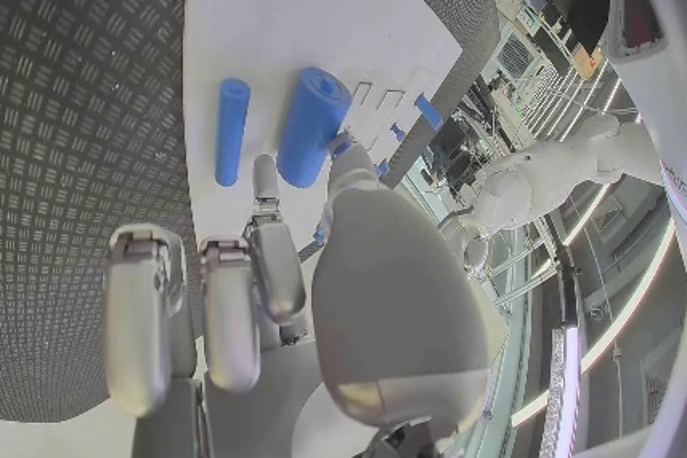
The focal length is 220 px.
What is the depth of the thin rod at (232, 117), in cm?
10.2
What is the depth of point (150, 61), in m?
0.063
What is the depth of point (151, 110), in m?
0.077
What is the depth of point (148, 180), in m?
0.100
